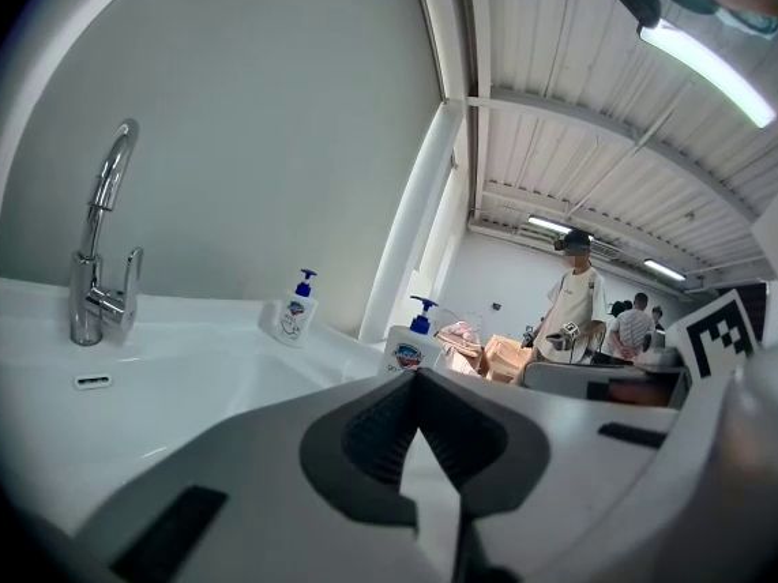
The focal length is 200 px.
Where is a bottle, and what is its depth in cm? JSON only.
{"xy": [412, 348], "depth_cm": 30.5}
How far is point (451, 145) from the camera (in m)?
1.55
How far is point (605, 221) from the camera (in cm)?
271.9
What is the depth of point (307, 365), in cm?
35.6
